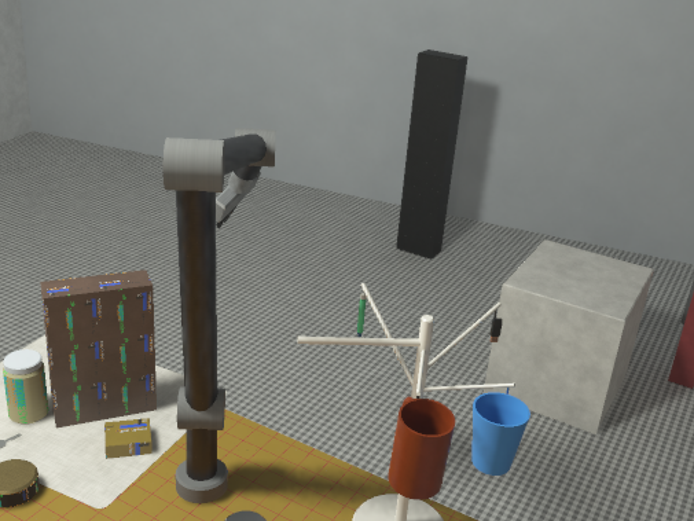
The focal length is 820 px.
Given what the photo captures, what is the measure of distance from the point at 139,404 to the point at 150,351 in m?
0.12

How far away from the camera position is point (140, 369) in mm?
1518

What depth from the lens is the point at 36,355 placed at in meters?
1.49

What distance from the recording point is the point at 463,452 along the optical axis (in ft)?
8.41

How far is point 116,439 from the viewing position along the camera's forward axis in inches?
56.81

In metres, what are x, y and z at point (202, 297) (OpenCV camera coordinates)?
(-0.203, 0.052, 1.146)

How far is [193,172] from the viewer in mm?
1011

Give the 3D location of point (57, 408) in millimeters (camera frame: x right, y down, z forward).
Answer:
(-528, 270, 1483)

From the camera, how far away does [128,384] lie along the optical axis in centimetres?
152.1

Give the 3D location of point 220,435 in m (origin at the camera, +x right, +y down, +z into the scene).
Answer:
(-0.236, 0.325, 1.521)

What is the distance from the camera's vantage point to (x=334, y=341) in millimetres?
1145

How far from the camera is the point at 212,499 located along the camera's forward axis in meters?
1.36

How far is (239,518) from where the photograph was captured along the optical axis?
1.17 m
